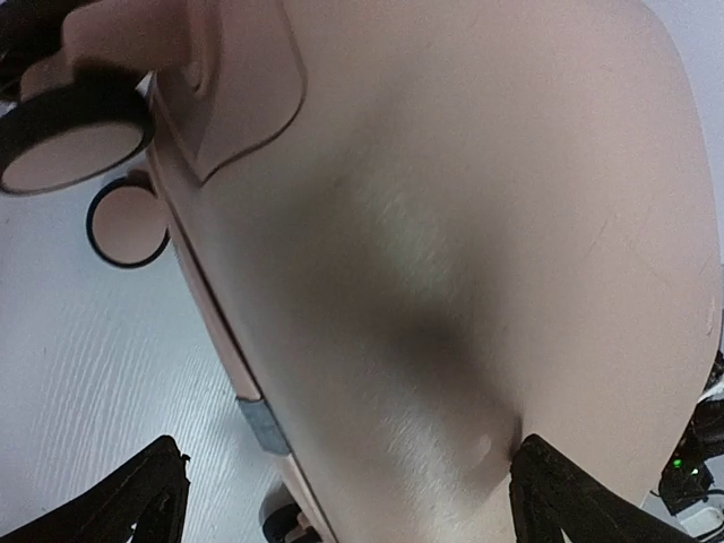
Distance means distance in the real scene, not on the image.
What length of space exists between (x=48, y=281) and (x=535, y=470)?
0.30m

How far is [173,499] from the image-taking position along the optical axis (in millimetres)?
85

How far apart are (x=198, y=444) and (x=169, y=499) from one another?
8.31 inches

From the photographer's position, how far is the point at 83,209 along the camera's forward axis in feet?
0.75

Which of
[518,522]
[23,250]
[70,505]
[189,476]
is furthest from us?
[189,476]

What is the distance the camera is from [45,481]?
204 millimetres

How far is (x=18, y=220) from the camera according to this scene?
0.669 feet

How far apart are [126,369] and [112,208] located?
0.12 metres

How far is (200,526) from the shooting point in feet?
0.86

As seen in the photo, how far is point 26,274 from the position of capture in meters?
0.21

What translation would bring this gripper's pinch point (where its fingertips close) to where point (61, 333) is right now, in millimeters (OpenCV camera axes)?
(-207, -4, 127)

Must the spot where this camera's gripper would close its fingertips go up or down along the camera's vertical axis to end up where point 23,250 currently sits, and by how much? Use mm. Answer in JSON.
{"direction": "up", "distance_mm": 63}

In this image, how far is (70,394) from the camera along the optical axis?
0.22 meters

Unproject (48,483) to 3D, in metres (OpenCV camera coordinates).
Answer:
(-0.240, 0.172, 0.204)

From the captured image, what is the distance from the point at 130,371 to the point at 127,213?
4.62 inches

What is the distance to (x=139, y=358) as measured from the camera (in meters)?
0.25

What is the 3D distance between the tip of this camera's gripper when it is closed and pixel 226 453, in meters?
0.23

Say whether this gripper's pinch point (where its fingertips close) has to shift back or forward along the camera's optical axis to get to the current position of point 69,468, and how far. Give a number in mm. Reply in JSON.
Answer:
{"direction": "forward", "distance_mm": 122}

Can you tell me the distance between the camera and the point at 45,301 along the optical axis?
21.5 centimetres

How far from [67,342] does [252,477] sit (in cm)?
18.4

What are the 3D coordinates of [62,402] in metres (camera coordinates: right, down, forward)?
(-0.214, 0.101, 0.218)

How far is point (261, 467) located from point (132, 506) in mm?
253

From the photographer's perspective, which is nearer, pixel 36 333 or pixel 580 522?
pixel 580 522

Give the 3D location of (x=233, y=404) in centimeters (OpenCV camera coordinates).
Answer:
(-9.3, 10.8, 28.0)

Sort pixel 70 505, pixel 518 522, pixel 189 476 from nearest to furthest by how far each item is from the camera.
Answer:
pixel 70 505 → pixel 518 522 → pixel 189 476

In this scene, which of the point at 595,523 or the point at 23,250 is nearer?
the point at 595,523
